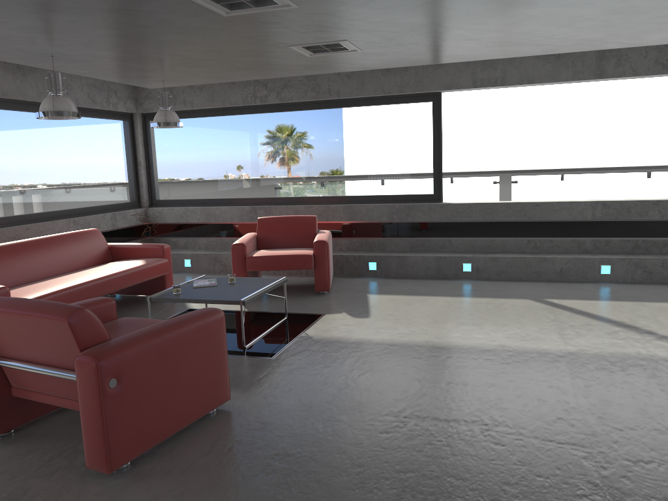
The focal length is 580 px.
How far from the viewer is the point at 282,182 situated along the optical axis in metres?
8.74

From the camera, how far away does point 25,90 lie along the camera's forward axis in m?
6.99

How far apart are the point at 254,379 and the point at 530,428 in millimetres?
1963

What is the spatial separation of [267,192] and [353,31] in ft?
14.1

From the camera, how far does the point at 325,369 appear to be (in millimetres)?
4449

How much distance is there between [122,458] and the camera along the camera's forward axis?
301 cm

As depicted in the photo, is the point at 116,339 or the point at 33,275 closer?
the point at 116,339

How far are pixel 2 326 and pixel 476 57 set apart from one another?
17.2 feet

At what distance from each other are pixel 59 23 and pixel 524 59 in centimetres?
545

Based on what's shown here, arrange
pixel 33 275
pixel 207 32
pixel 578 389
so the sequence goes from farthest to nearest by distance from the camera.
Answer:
pixel 33 275
pixel 207 32
pixel 578 389

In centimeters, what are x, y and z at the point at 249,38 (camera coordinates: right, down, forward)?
(-72, -180, 493)

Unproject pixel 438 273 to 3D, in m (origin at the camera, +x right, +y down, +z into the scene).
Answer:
(1.39, 0.31, 7.67)

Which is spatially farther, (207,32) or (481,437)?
(207,32)

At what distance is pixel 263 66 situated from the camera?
6.36 meters

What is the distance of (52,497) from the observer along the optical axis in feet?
9.30

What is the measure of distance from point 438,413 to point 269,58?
396cm

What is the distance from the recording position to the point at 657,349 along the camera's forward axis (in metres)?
4.62

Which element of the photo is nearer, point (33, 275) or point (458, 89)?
point (33, 275)

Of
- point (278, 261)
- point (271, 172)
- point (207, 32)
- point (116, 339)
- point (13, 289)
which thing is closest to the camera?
point (116, 339)

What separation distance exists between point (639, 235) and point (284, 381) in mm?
5296

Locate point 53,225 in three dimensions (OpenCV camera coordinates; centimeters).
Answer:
(-360, -32, 742)

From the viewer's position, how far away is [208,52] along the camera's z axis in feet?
17.9

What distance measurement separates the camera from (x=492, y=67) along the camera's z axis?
7.45 m
